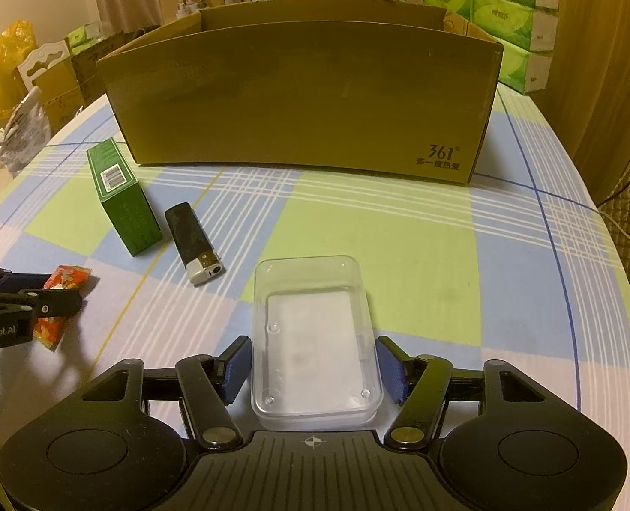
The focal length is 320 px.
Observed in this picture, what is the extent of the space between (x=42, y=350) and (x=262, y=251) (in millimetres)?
186

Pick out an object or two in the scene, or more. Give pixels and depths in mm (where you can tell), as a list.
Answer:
- big open cardboard box [305,99]: 220 mm
- clear plastic box [314,338]
- checked cloth [421,227]: 227 mm
- packet [68,278]: 187 mm

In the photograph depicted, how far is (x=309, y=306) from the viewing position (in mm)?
161

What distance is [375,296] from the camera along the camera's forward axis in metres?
0.190

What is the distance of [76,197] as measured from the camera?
27.9 cm

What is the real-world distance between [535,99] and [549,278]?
0.451 metres

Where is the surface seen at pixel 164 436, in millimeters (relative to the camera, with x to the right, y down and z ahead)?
(-30, 36, 52)

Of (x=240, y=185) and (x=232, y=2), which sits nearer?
(x=240, y=185)

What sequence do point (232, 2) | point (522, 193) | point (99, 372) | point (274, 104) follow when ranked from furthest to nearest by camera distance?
point (232, 2)
point (522, 193)
point (274, 104)
point (99, 372)

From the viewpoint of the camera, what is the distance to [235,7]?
0.324 m

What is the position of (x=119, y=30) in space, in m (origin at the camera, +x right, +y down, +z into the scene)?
(-1.159, -1.365, 1.295)

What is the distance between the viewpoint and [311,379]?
0.135 metres

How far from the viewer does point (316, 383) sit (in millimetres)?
134

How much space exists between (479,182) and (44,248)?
0.416 metres

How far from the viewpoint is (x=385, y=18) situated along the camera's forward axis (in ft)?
1.022

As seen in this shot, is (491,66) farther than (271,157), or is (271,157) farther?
(271,157)

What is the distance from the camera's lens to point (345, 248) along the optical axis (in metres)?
0.216

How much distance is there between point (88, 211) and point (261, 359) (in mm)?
254
